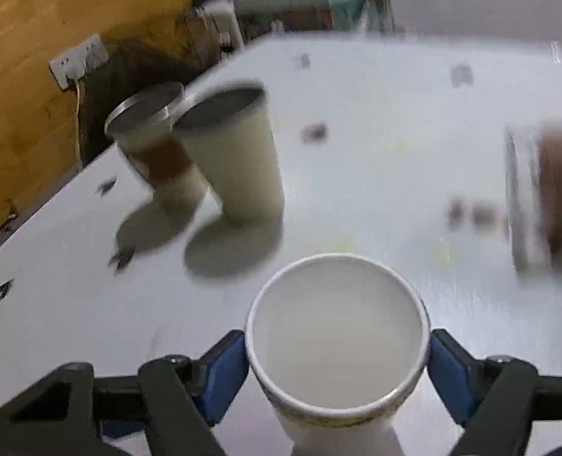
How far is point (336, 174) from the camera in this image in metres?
0.430

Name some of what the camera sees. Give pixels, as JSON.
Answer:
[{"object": "cup", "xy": [337, 340]}]

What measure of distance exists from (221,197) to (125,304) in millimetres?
128

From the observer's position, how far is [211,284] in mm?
369

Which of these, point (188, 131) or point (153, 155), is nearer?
point (188, 131)

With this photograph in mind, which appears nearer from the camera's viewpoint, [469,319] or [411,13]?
[469,319]

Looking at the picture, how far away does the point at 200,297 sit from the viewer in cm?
36.2

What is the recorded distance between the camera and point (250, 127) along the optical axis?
0.346 meters

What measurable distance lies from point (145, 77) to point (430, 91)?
83.3 centimetres

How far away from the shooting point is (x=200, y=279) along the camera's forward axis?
37.8 centimetres

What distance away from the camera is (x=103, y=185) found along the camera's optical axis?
0.562 metres

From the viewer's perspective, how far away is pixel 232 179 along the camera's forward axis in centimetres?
37.6

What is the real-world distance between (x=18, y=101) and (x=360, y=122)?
97.4cm

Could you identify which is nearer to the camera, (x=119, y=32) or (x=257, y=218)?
(x=257, y=218)

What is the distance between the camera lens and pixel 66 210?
548 mm

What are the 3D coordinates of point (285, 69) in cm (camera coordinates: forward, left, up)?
(66.7, -0.3, 24.1)

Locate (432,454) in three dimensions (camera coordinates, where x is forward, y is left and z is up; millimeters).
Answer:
(217, -79, -125)

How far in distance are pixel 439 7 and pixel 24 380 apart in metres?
1.300
